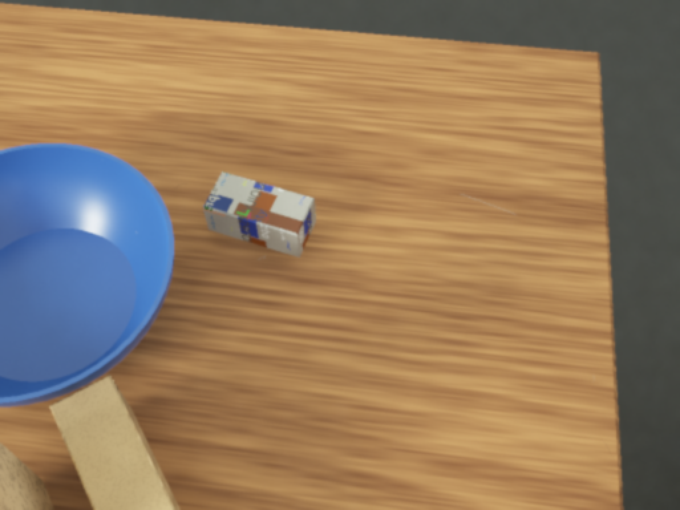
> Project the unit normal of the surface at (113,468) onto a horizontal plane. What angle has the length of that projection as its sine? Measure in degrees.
0
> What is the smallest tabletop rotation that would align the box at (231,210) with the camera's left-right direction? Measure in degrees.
20
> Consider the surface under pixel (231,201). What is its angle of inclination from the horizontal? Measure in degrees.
0
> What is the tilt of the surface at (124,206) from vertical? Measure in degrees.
35
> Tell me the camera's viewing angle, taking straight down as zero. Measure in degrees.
32
